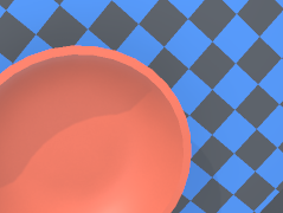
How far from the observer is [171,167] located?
21.6 cm

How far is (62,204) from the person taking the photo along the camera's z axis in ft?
0.73

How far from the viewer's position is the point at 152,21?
21.5cm

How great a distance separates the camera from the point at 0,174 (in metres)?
0.21

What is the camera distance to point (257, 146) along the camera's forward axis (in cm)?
24.1

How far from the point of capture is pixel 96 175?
0.732ft
